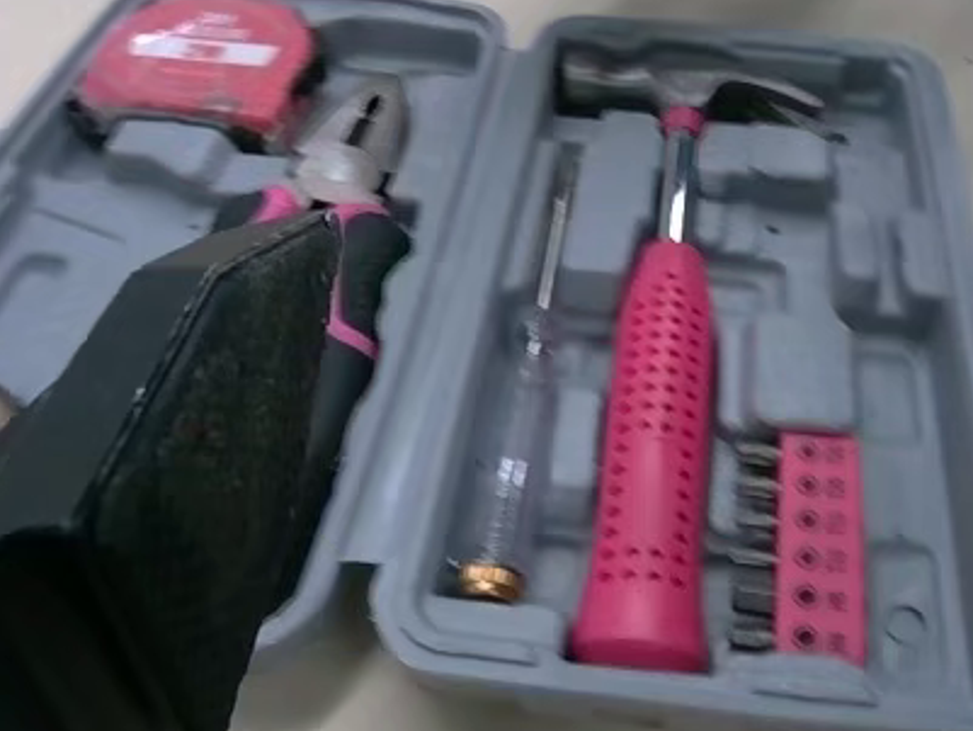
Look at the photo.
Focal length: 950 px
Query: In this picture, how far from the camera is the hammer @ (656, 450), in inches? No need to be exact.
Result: Approximately 7 in.
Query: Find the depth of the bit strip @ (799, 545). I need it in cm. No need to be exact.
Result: Estimated at 18 cm.
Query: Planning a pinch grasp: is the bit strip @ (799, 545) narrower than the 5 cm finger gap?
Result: yes
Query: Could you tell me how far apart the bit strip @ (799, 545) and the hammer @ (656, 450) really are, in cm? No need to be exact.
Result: roughly 3 cm
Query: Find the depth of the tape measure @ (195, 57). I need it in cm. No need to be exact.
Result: About 26 cm.
